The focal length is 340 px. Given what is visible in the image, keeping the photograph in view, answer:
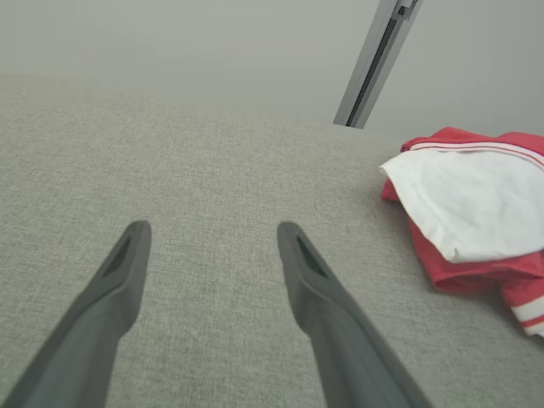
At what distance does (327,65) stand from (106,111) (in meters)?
0.48

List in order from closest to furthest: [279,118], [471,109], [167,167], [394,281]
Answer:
1. [394,281]
2. [167,167]
3. [279,118]
4. [471,109]

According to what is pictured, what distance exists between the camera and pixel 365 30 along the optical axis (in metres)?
0.64

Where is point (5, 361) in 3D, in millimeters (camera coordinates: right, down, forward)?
(-112, 67, 124)

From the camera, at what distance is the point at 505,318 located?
214 mm

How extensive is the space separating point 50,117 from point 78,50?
1.458 ft

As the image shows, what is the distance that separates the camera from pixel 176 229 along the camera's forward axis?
202 mm

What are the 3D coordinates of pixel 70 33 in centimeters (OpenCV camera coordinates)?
(-38.5, -32.9, 59.4)

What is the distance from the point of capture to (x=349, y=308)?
76mm

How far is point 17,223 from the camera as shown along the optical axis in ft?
0.58

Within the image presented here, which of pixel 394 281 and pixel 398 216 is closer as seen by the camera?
pixel 394 281

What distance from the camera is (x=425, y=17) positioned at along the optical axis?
2.097ft

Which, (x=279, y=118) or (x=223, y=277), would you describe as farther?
(x=279, y=118)

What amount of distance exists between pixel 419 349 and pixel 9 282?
0.21 meters

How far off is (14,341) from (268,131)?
10.95 inches

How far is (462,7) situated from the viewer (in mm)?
633

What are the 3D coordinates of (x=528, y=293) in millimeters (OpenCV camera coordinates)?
(145, 51, 205)

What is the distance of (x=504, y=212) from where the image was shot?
0.22 metres

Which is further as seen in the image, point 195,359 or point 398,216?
point 398,216

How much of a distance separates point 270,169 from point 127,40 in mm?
515

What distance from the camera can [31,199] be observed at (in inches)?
7.62

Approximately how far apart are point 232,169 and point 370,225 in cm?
11.2

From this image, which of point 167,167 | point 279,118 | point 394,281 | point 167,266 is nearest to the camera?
point 167,266
